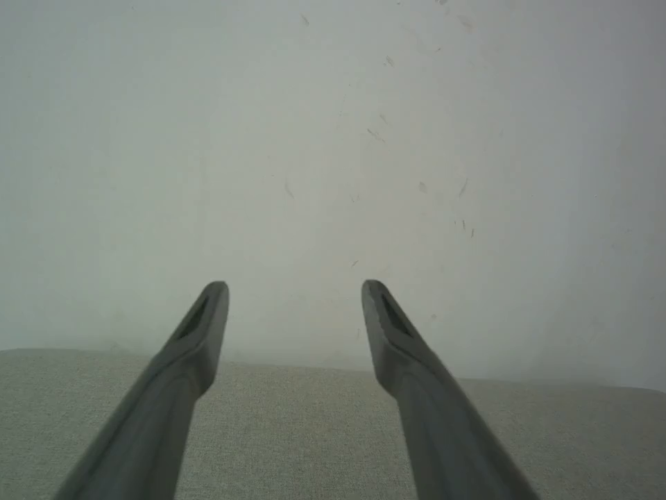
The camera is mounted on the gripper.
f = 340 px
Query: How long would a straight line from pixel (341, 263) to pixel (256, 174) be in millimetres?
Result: About 194 mm.
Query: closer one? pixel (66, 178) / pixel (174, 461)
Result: Pixel (174, 461).
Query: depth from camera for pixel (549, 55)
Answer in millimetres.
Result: About 494 mm.
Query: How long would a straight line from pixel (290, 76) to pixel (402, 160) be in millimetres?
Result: About 201 mm.
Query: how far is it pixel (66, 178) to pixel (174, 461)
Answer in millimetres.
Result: About 570 mm.
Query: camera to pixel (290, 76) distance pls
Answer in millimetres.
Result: About 467 mm.
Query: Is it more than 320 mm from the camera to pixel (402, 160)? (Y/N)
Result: Y.
